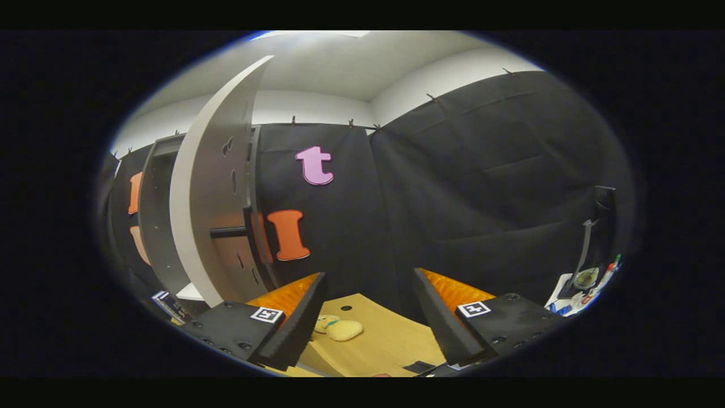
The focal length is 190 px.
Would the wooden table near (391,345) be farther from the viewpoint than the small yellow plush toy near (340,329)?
No
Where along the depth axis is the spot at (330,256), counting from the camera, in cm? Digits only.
99.8
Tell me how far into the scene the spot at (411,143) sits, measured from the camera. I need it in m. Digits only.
1.059
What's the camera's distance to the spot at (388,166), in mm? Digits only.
1173
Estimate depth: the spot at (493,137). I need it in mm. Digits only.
644
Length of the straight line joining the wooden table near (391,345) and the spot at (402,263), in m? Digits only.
0.628
